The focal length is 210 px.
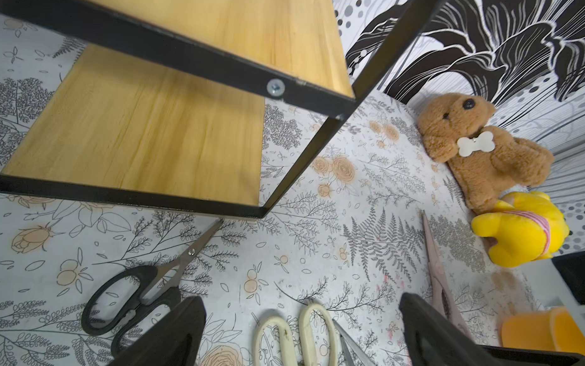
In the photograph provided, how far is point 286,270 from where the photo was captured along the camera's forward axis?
0.227 metres

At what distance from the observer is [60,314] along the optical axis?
0.153 metres

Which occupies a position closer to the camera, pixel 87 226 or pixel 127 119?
pixel 87 226

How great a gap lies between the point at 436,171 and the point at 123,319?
51.1 centimetres

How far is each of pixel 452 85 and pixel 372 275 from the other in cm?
46.0

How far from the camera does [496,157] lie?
376 millimetres

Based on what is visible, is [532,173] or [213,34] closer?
[213,34]

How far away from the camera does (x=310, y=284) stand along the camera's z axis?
0.759 ft

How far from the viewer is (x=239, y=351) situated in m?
0.183

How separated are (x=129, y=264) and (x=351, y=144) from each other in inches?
12.58

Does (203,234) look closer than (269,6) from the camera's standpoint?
No

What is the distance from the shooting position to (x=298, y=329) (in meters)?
0.208

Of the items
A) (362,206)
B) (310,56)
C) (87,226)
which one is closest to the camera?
(310,56)

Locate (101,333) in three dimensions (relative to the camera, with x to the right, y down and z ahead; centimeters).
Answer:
(-13.5, 10.0, 15.4)

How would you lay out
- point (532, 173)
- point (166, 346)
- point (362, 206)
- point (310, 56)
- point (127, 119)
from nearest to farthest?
point (166, 346) → point (310, 56) → point (127, 119) → point (362, 206) → point (532, 173)

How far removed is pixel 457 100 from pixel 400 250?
296mm

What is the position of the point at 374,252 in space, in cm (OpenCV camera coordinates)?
(11.1, 8.7, 28.2)

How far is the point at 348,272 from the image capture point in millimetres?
254

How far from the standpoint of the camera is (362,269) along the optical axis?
0.264 metres

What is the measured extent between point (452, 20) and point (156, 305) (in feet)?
1.910

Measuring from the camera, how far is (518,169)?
351 millimetres

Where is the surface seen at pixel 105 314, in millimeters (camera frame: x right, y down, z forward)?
(-139, 92, 162)

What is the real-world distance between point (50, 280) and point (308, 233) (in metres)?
0.218
